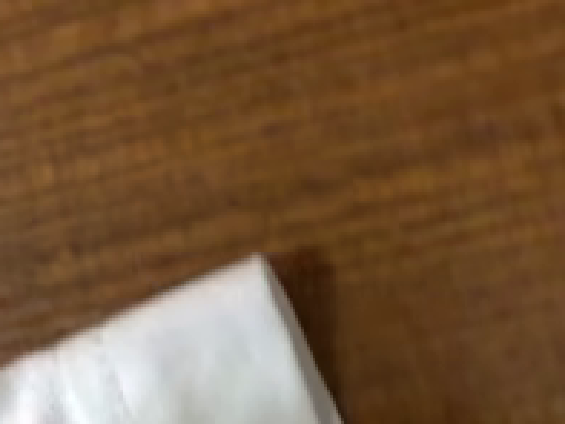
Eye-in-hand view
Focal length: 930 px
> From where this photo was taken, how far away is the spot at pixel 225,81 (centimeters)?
About 11.3 centimeters.
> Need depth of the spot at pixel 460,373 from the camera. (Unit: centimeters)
About 10.7 centimeters.
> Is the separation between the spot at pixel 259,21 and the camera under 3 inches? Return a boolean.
False
